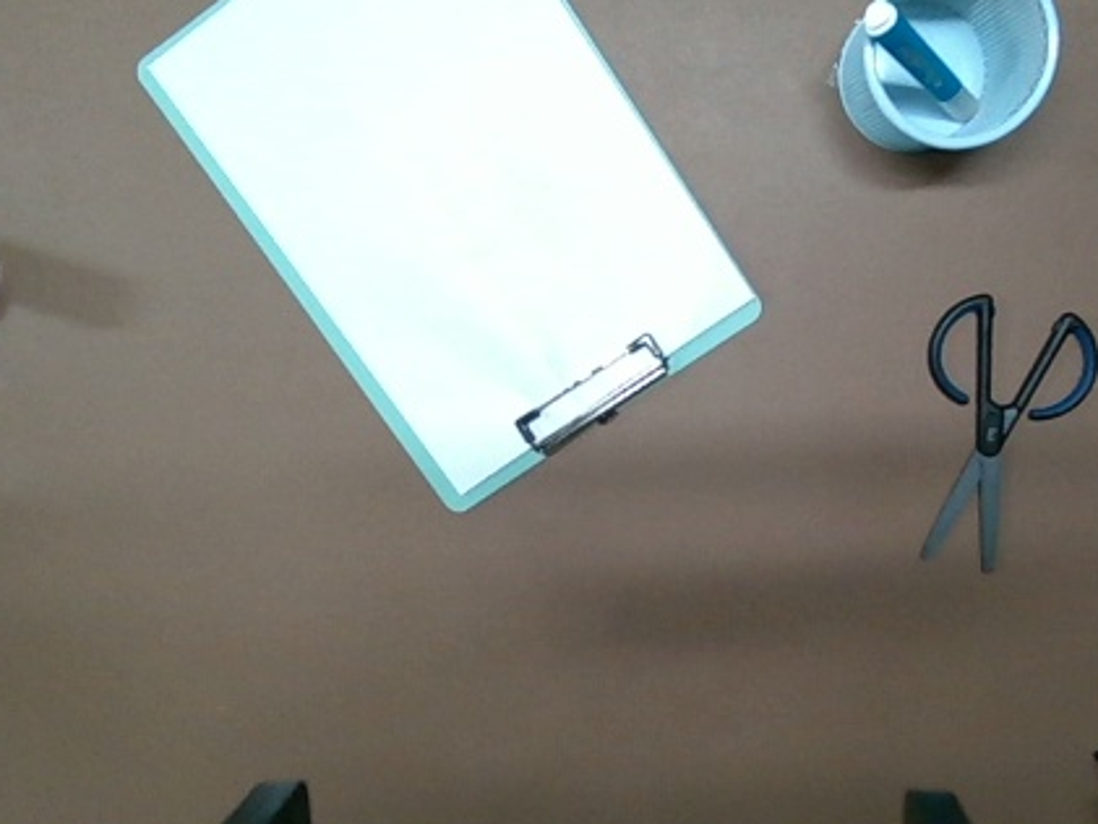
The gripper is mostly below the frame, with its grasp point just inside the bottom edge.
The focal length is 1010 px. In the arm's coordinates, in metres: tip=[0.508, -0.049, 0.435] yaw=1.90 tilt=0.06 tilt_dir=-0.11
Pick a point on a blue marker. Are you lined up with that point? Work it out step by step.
Blue marker: at (888, 27)
Spot straight below the gripper: (674, 425)
Offset right in the image ≈ 0.099 m
Offset up in the image ≈ 0.194 m
Image right, in the arm's axes = (cos(yaw), sin(yaw)) = (cos(1.90), sin(1.90)) = (-0.323, 0.946)
Image up, in the arm's axes = (-sin(yaw), cos(yaw)) = (-0.946, -0.323)
Move = offset right × image right + offset up × image up = 0.099 × (-0.323, 0.946) + 0.194 × (-0.946, -0.323) = (-0.216, 0.031) m
Goal = tip + move = (0.508, -0.049) + (-0.216, 0.031) = (0.292, -0.018) m
Distance to move = √((-0.216)² + 0.031²) = 0.218 m
Lined up (within 0.02 m)? 0.218 ≥ 0.02, so no
